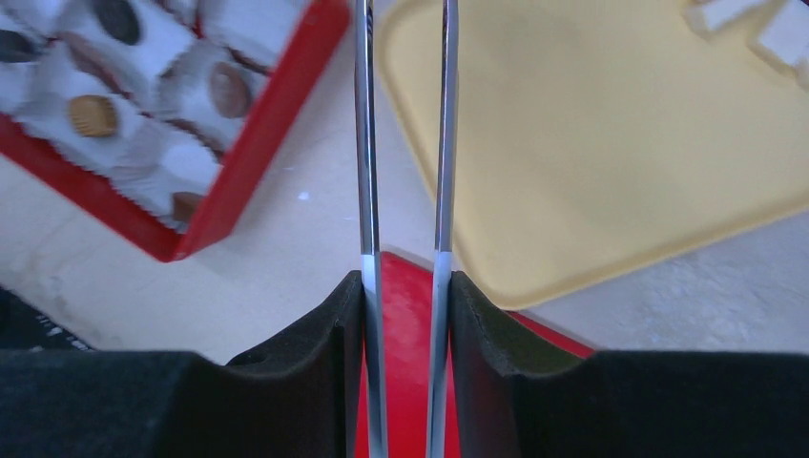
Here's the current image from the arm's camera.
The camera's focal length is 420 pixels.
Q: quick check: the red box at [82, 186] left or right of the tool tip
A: Left
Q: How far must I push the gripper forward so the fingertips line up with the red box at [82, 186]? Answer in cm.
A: 11.6 cm
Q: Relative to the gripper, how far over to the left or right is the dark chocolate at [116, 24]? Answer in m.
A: 0.196 m to the left
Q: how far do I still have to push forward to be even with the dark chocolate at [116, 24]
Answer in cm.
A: 20.0 cm
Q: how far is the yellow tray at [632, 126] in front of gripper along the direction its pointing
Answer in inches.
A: 5.5 in
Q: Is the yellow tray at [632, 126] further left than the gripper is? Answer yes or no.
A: No
